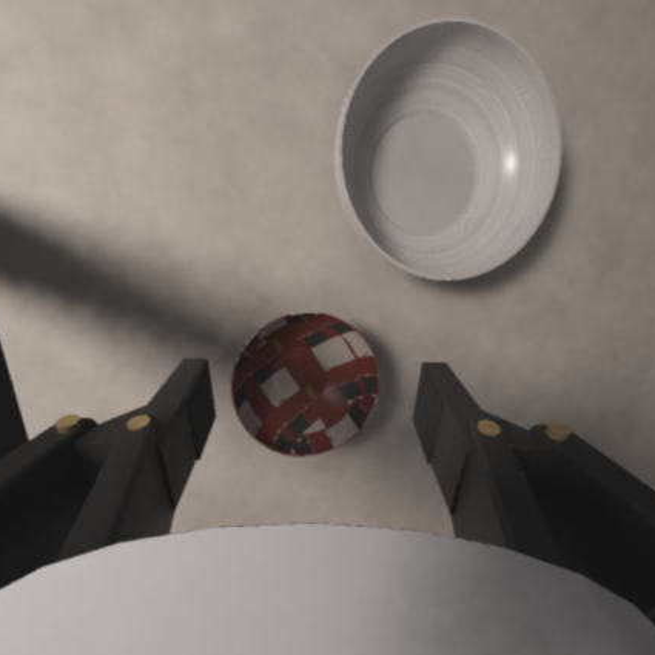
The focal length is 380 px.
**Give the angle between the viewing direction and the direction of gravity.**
13°

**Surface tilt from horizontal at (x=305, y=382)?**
0°

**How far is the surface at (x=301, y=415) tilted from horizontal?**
34°

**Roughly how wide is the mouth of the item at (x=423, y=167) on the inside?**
24.2 centimeters

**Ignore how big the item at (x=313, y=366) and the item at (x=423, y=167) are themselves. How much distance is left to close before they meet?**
7.8 centimeters

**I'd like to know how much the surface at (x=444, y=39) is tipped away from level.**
76°

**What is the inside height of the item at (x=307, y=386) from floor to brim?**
5.6 centimeters

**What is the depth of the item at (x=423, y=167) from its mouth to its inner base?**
7.0 centimeters

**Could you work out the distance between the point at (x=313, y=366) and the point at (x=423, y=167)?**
27.6 centimeters

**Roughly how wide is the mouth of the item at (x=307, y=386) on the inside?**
16.7 centimeters

